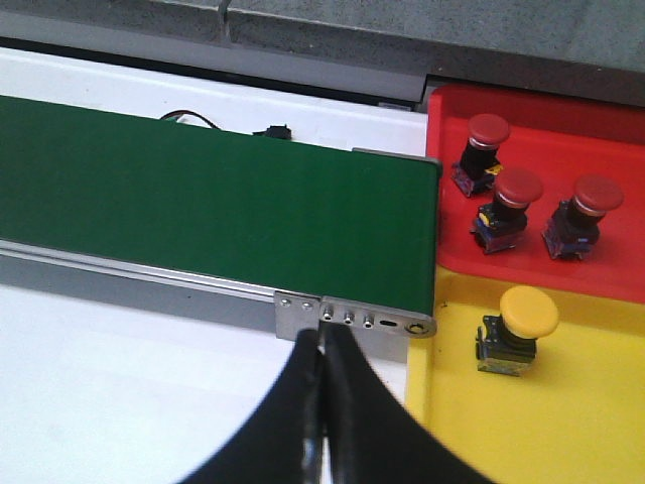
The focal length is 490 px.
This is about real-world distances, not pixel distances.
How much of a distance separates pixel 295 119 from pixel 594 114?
1.056 ft

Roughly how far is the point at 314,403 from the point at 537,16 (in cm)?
57.4

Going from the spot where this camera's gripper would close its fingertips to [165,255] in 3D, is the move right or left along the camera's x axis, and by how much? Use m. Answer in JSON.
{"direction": "left", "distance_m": 0.113}

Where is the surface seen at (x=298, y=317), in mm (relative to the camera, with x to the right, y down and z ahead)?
(-15, 64, 364)

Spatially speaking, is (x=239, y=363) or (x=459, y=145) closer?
(x=239, y=363)

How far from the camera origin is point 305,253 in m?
0.36

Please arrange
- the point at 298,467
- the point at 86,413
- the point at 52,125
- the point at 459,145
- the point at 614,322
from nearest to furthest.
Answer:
the point at 298,467
the point at 86,413
the point at 614,322
the point at 52,125
the point at 459,145

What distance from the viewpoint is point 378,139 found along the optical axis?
54.5cm

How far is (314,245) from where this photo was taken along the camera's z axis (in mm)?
369

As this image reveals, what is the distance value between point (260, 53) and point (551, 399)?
1.462ft

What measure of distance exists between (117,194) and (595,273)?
1.347 feet

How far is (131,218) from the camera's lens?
1.233 ft

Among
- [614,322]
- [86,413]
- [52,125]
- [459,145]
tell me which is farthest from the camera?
[459,145]

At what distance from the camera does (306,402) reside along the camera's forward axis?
0.08 m

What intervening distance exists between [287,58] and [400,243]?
29.1 cm

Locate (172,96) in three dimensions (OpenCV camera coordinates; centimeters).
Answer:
(-16.8, -15.3, 57.1)

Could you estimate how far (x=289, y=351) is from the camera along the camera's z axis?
39.3 centimetres

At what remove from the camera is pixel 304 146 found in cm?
43.1

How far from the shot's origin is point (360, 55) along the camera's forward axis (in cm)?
52.9

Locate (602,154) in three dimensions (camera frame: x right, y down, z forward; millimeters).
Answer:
(309, -82, 546)

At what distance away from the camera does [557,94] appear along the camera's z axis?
52.9 centimetres

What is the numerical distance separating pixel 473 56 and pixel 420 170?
167mm

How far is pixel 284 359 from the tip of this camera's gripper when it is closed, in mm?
282

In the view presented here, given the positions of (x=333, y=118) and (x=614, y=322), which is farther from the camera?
(x=333, y=118)

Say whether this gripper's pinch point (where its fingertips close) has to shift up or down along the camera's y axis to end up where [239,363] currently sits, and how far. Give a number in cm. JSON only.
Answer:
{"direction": "down", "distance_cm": 7.1}

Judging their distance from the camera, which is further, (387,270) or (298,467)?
(387,270)

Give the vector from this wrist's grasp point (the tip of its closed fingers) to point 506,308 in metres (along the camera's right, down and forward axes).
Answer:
(0.123, 0.020, 0.218)
